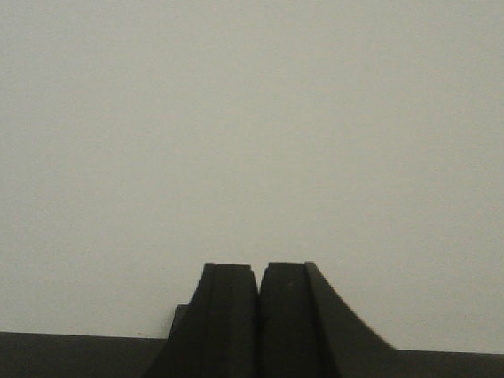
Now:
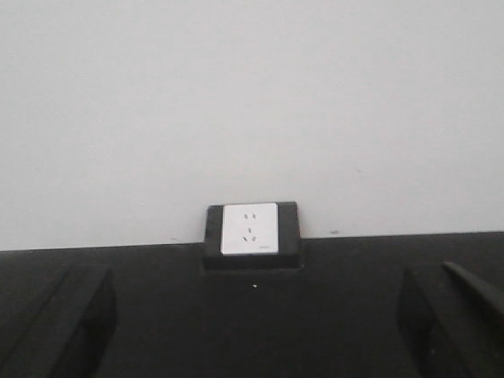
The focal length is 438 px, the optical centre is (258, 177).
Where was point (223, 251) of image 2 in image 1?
hidden
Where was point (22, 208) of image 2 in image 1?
[3, 289]
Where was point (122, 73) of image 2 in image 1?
[118, 180]
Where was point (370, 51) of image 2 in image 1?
[317, 183]
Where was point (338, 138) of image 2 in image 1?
[289, 249]
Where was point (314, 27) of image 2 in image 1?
[276, 161]
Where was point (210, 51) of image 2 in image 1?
[194, 170]
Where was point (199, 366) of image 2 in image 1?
out of view
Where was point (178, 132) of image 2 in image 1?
[158, 232]
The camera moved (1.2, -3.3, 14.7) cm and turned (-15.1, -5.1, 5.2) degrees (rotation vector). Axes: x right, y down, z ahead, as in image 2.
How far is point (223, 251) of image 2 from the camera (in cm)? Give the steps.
Same point in image 1: hidden, so can't triangulate
Depth ≈ 66.4 cm
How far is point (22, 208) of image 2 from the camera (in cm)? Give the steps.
Same point in image 1: (3, 289)
Lens distortion: small
Without the rotation = (3, 289) rotated by (15.1, 5.1, -5.2) degrees = (66, 188)
Disparity in x = 66 − 22 = 44 px
Pixels from centre = 66 − 258 = -192 px
Depth = (focal length × move right − pixels from centre × move ahead) / disparity = (438 × 1.2 − (-192) × 14.7) / 44 = (525.6 − (-2822.4)) / 44 = 3348 / 44 = 76.1 cm
